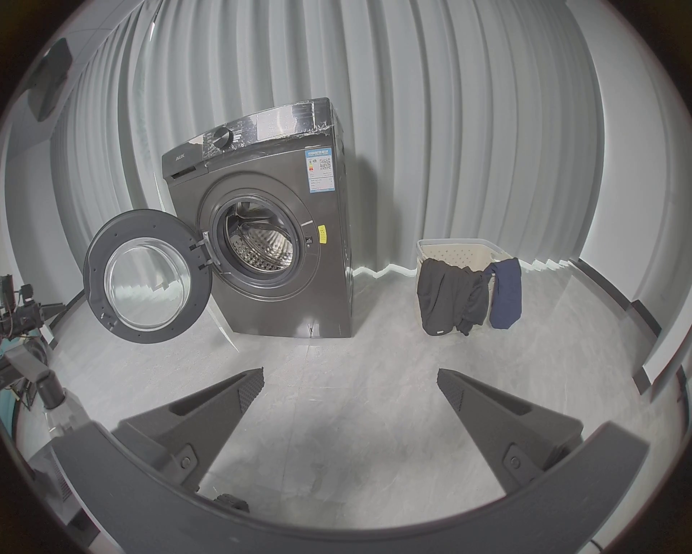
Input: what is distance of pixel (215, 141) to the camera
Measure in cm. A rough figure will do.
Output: Roughly 38 centimeters from the viewpoint.
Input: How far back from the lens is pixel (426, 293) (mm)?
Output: Close to 637 millimeters.
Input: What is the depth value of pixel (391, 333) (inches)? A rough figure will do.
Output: I'd say 32 inches.
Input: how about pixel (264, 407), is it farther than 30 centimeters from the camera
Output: Yes
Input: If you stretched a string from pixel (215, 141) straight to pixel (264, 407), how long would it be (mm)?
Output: I get 846 millimeters.
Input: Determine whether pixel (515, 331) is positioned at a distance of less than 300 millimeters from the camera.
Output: No
